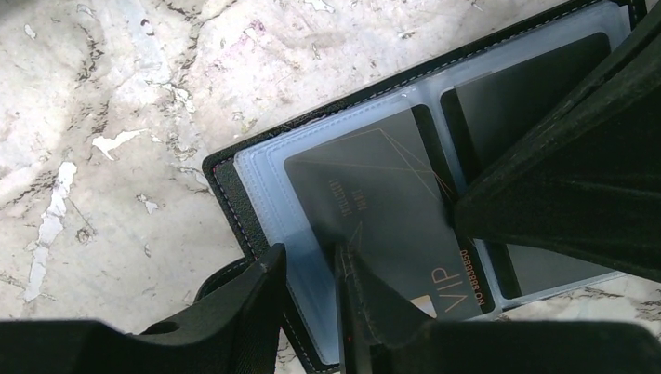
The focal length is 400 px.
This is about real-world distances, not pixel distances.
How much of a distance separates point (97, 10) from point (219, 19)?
0.042 m

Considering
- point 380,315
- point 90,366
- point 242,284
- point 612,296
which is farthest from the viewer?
point 612,296

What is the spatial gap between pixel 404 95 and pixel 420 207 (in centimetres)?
4.0

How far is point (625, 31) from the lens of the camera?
13.2 cm

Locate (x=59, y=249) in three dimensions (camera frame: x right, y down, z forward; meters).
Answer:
(-0.108, 0.025, 0.158)

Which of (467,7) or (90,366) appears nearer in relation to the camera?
(90,366)

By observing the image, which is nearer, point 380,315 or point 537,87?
point 380,315

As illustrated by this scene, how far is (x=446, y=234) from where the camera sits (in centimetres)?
14.7

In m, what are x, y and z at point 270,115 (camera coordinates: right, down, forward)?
(-0.022, -0.026, 0.147)

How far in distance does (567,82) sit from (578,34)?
0.049 feet

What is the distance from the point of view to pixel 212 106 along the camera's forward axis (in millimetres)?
146

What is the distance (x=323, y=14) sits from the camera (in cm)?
13.9

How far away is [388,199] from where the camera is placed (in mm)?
145

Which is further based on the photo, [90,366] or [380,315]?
[380,315]

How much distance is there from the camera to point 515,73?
13.5 cm

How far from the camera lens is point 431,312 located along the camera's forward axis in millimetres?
155

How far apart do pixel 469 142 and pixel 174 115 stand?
105 millimetres

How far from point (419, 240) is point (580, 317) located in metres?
0.084

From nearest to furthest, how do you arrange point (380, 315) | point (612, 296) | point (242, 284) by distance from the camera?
point (380, 315)
point (242, 284)
point (612, 296)

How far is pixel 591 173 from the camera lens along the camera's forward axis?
105mm

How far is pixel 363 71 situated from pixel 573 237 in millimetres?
86

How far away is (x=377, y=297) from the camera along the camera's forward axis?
0.091 meters

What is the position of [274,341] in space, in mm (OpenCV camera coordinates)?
(-16, 44, 114)
